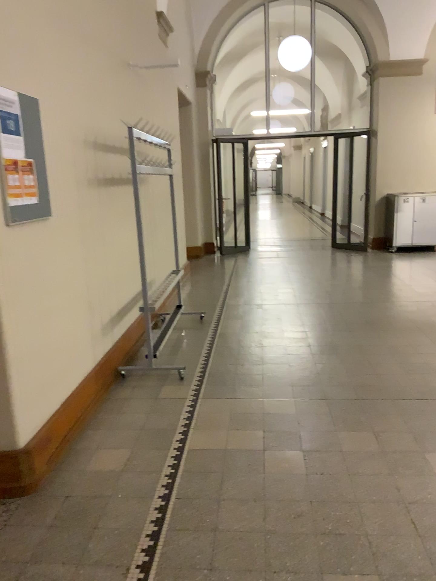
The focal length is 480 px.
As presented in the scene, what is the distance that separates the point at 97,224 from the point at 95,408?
123 cm

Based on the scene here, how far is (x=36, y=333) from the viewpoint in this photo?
2.39m

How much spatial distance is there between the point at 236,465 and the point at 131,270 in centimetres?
233

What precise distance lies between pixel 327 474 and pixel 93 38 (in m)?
3.08

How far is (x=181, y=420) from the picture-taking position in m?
2.88

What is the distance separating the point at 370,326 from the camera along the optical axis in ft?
14.5

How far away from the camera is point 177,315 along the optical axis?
4.98m

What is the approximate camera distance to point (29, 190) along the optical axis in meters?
2.30

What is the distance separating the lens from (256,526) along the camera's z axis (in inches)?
77.8

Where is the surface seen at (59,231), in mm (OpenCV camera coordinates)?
(-876, -292, 2684)

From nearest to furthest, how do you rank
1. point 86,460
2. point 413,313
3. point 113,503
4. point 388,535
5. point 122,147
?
point 388,535 → point 113,503 → point 86,460 → point 122,147 → point 413,313

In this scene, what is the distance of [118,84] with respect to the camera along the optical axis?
12.7ft

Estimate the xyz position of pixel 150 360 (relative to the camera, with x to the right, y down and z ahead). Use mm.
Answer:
(-513, 586, 3697)

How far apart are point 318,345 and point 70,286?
214 centimetres

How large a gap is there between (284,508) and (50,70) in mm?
2468

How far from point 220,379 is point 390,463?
4.54 feet

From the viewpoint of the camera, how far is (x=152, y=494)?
2.20 meters

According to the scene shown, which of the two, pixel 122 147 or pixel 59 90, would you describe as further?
pixel 122 147

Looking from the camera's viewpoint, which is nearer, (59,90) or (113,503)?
(113,503)

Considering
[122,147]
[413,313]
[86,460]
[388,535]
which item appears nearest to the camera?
[388,535]

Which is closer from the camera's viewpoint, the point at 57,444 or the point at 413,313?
the point at 57,444

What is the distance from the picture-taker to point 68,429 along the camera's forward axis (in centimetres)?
267

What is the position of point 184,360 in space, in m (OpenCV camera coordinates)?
(-0.26, 0.60, 3.81)
